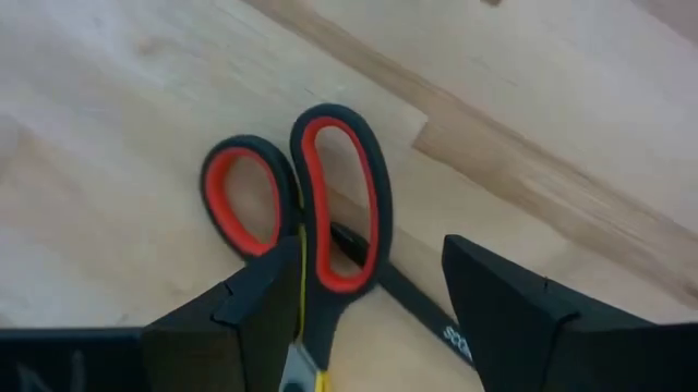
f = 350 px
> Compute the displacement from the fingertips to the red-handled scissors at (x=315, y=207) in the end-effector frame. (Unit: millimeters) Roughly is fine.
22 left, 9 up and 18 forward
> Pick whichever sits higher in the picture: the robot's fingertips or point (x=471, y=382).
the robot's fingertips
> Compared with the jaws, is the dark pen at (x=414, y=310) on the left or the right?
right
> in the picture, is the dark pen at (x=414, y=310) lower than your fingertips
yes
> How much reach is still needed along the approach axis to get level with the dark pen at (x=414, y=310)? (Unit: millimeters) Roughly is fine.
14
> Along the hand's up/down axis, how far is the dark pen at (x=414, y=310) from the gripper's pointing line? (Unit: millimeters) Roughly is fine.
32 down
